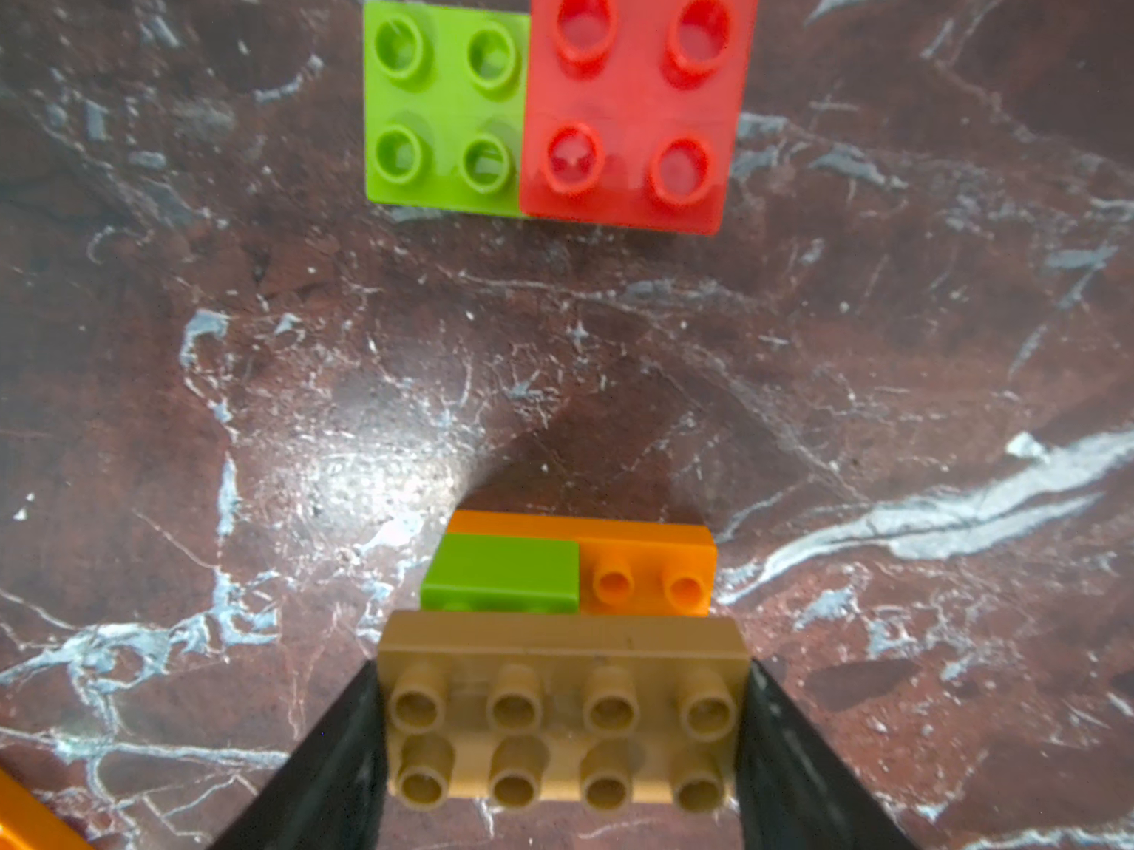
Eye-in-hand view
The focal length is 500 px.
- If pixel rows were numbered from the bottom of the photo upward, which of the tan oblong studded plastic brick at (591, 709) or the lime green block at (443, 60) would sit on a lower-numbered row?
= the tan oblong studded plastic brick
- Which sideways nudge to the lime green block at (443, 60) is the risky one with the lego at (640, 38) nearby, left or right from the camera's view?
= right
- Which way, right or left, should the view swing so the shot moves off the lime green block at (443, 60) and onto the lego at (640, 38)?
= right
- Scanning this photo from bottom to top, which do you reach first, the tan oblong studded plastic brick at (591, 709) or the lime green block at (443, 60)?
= the tan oblong studded plastic brick
